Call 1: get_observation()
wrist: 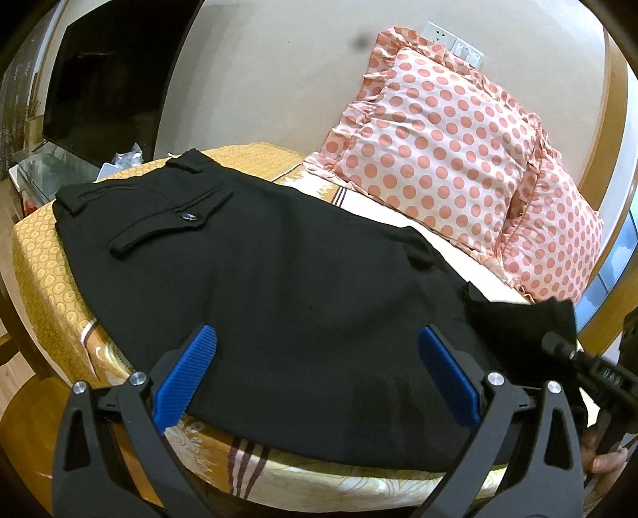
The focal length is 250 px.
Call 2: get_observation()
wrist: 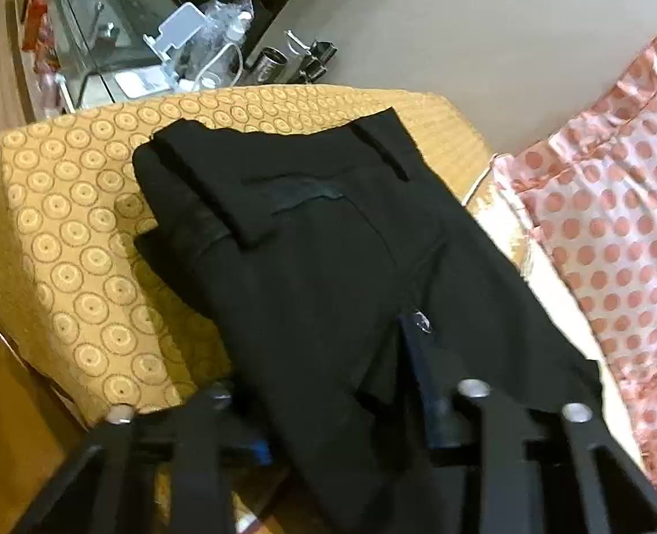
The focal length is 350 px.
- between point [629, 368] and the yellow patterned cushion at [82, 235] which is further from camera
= point [629, 368]
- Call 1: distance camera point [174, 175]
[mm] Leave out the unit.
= 195
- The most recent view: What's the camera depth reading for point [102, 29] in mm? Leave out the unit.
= 490
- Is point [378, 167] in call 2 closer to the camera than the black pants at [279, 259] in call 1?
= Nope.
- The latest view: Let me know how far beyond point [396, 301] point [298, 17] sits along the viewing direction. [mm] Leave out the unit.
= 447
